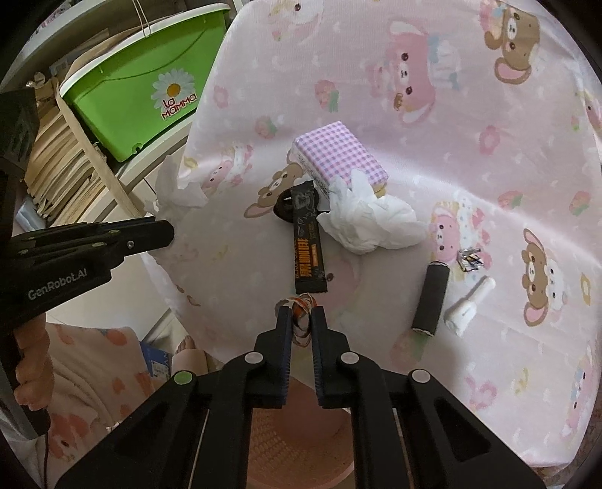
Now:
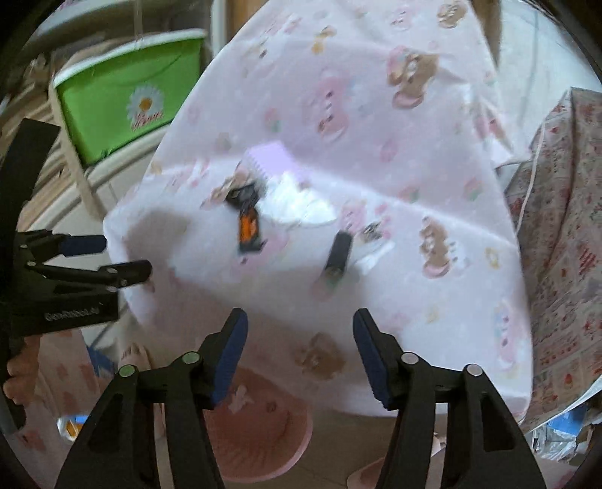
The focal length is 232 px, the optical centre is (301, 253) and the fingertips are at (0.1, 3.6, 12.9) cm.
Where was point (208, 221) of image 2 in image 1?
[255, 237]
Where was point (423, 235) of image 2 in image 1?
[524, 260]
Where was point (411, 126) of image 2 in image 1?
[517, 110]
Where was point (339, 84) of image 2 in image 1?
[418, 41]
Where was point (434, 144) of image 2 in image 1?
[545, 138]
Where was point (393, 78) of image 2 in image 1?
[491, 38]
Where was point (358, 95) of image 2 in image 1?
[446, 58]
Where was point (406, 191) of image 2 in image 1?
[508, 196]
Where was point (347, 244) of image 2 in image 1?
[442, 287]
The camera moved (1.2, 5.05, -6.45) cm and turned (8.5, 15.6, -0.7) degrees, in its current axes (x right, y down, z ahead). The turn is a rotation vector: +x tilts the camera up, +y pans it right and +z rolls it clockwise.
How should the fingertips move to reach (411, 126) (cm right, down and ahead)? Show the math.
In image 1: (517, 110)
Lens distortion: too large to triangulate
Depth ≈ 20.6 cm
Right of the camera ≈ 12.1 cm
Down from the camera ≈ -13.9 cm
Offset = (right, down, depth) - fingertips = (12.1, -13.9, 20.6) - (0.1, 3.6, 12.9) = (12.0, -17.5, 7.7) cm
If I closed now, would that point be between the fingertips? no
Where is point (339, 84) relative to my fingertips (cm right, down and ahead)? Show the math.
In image 1: (418, 41)
Lens distortion: too large to triangulate
Depth ≈ 20.3 cm
Right of the camera ≈ 4.3 cm
Down from the camera ≈ -18.6 cm
Offset = (right, down, depth) - fingertips = (4.3, -18.6, 20.3) - (0.1, 3.6, 12.9) = (4.2, -22.2, 7.4) cm
If I closed now, would that point be between the fingertips? no
